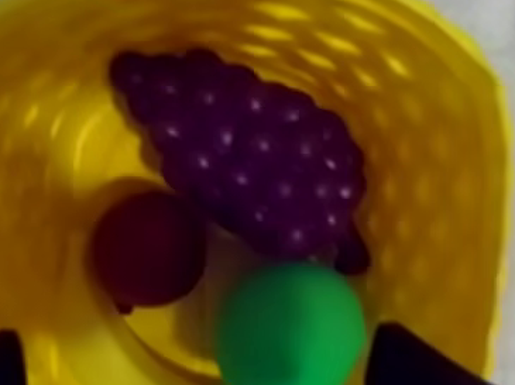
Give an estimate of the overall length of the grapes near (249, 160). If something is missing from the image, reply 'n/a'.
Answer: The estimate for the length of the grapes near (249, 160) is 12.7 cm.
Where in the image can you see a small red fruit? If something is missing from the image, reply 'n/a'.
Answer: (147, 250)
